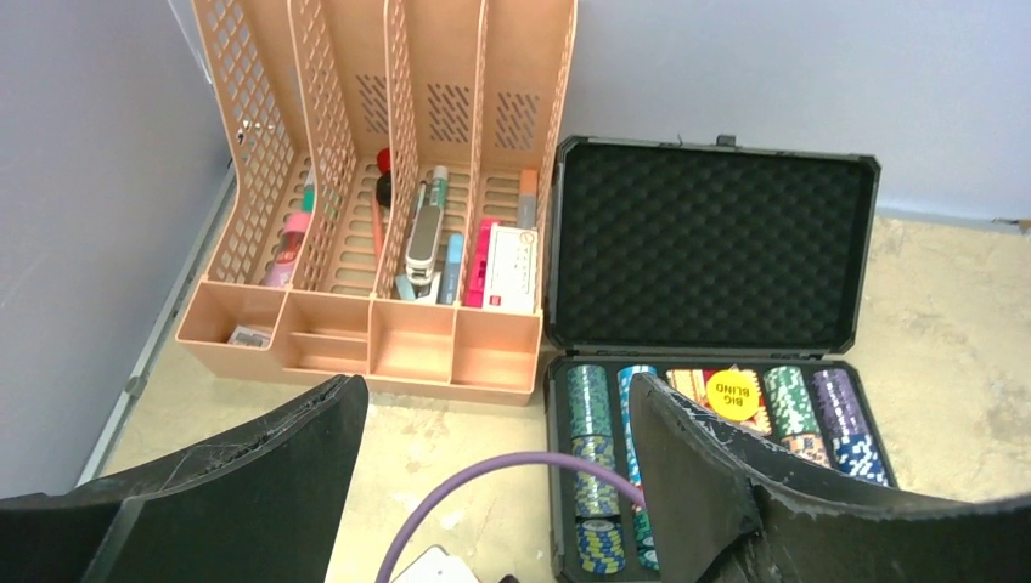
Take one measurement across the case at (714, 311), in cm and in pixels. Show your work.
Real span ≈ 33.7 cm
Endpoints: (545, 311), (857, 311)
Span in pixels = 857 − 545 = 312 px
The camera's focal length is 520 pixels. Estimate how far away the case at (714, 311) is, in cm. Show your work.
Depth = focal length × real span / span in pixels = 520 × 33.7 / 312 = 56.2 cm
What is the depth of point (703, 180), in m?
0.53
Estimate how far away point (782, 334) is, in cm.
56.5
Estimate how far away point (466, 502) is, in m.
0.50
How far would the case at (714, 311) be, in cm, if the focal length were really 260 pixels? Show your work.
Depth = focal length × real span / span in pixels = 260 × 33.7 / 312 = 28.1 cm
